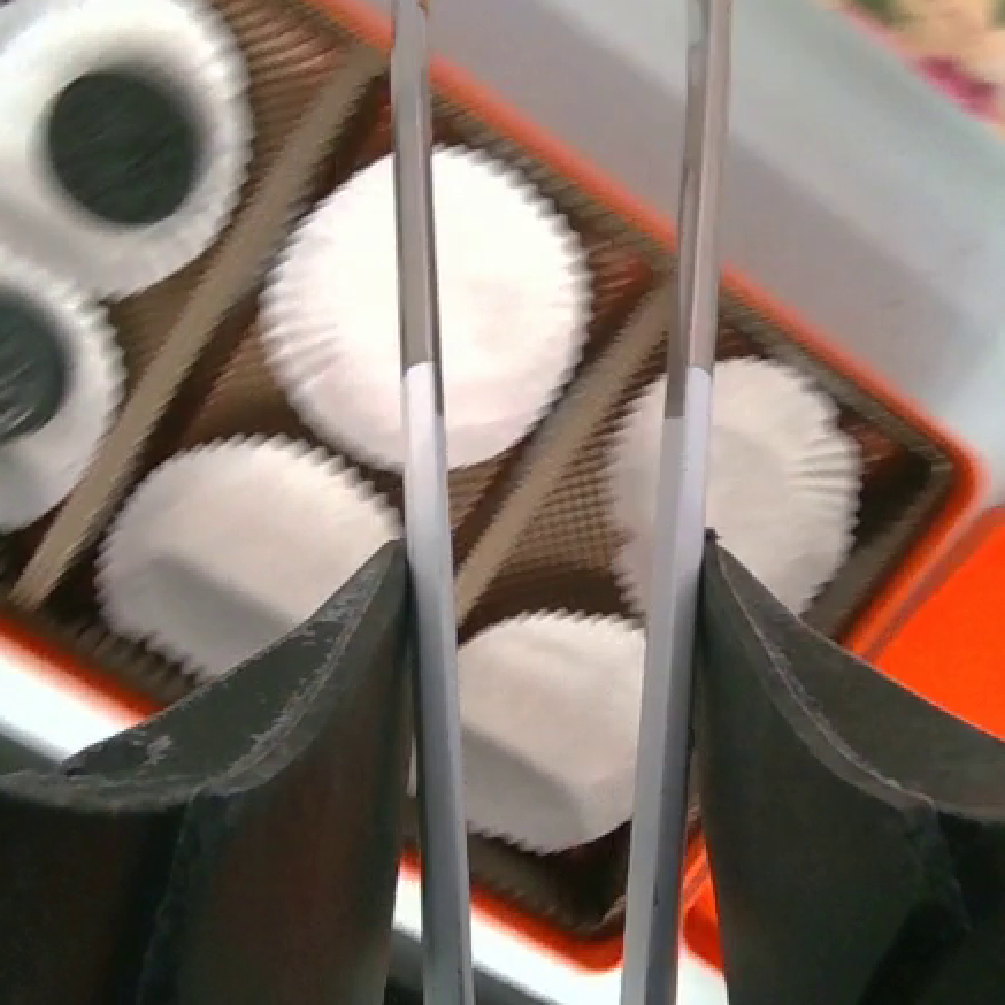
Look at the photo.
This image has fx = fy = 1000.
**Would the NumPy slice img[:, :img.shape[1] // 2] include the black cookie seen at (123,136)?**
yes

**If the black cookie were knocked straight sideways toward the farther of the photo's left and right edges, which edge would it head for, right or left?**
right

